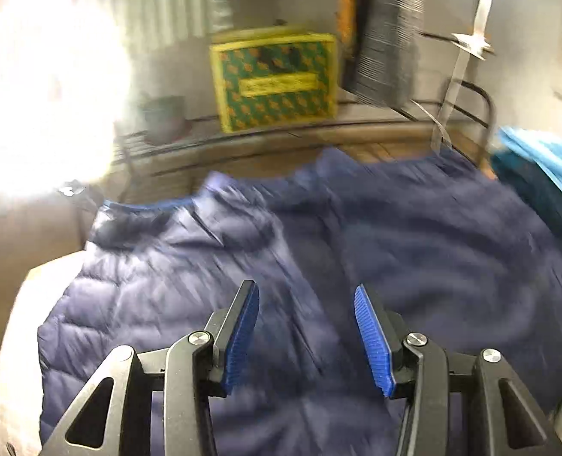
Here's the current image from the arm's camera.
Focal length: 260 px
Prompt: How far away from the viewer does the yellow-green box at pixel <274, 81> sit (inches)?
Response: ~25.1 in.

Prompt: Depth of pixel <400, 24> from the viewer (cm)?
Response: ~42.6 cm.

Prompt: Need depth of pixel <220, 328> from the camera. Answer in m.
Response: ~0.084 m.

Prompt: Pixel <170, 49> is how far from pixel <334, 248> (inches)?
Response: ~28.5 in.

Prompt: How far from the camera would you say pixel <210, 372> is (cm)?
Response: ~6.6 cm.

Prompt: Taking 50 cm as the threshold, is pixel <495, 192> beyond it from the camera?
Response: No.

